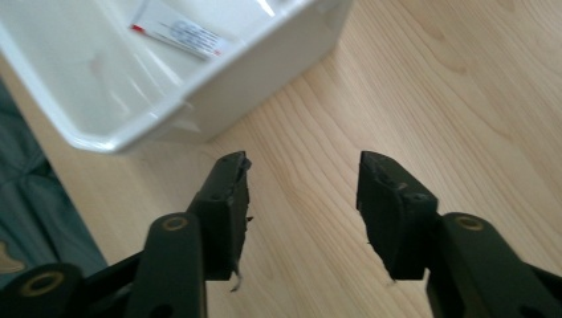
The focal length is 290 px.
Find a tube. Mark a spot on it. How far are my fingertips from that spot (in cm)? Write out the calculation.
Where the fingertips would meet: at (303, 175), depth ≈ 11.2 cm
Tube: at (178, 31), depth ≈ 24.9 cm
Forward = object depth - fingertip depth = 24.9 - 11.2 = 13.7 cm
Right of the fingertips ≈ -9.8 cm
Down from the fingertips ≈ -11.8 cm
Total distance = sqrt(forward^2 + right^2 + down^2) = sqrt(13.7^2 + (-9.8)^2 + (-11.8)^2) = 20.6 cm
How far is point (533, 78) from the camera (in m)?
0.23
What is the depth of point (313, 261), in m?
0.24
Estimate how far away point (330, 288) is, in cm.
24.2
